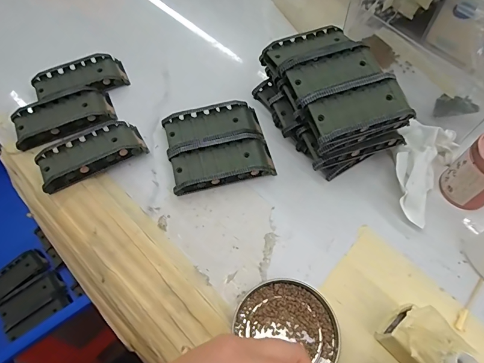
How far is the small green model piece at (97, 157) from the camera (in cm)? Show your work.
Edges: (40, 172), (138, 130)
Real span ≈ 10.3 cm
Span in the image = √((138 - 40)² + (172 - 130)²) = 107 px
Focal length ≈ 340 px
Distance = focal length × real span / span in the image = 340 × 10.3 / 107 = 32.7 cm
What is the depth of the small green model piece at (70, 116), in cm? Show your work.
Edges: (15, 131), (110, 99)
Real span ≈ 10.5 cm
Span in the image = √((110 - 15)² + (131 - 99)²) = 100 px
Distance = focal length × real span / span in the image = 340 × 10.5 / 100 = 35.7 cm
